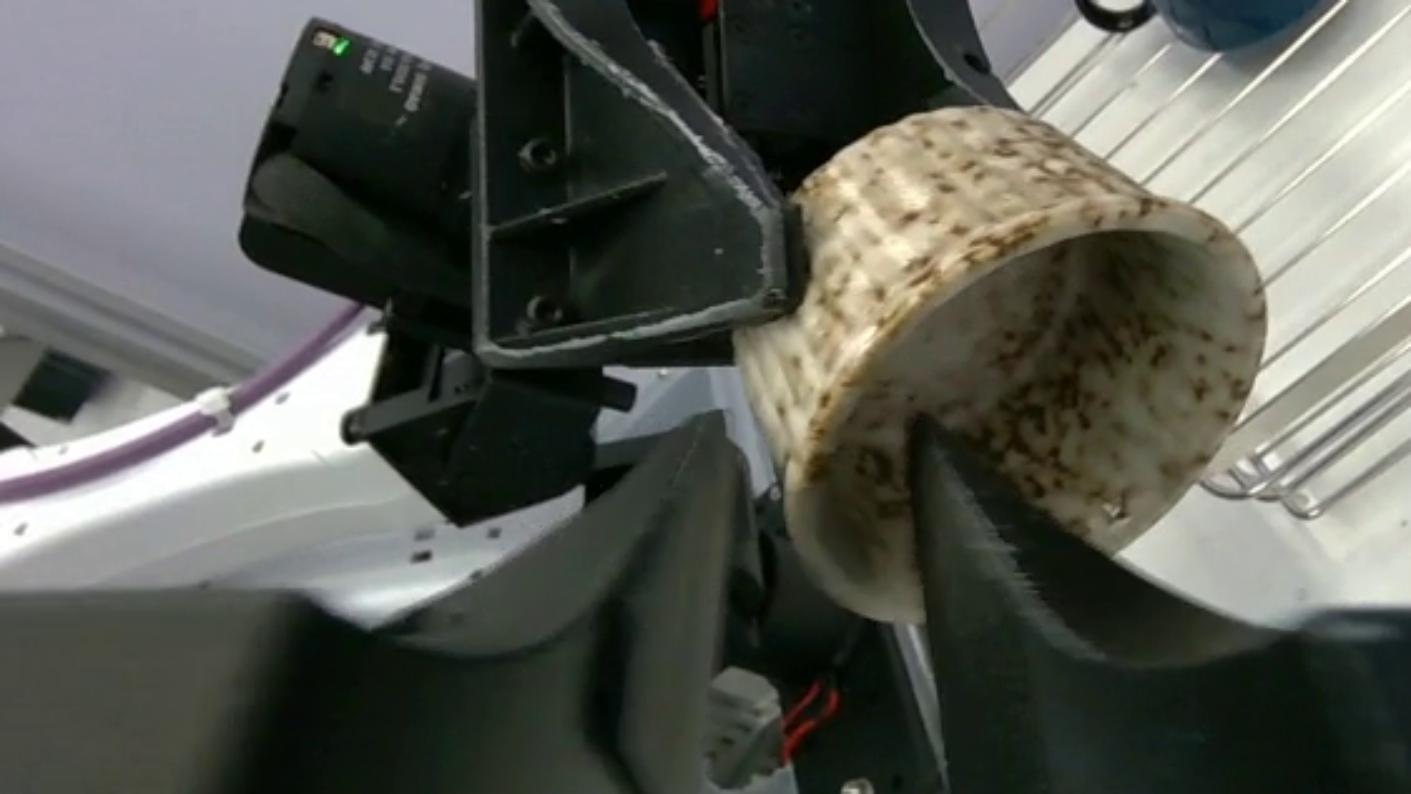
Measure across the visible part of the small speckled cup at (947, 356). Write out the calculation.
True span ~ 6.7 cm
Edges: (762, 421), (1245, 252)
Apparent span = sqrt((1245 - 762)**2 + (421 - 252)**2) = 512 px
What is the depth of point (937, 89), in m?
0.210
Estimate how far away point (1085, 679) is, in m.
0.052
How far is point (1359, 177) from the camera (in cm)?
40.3
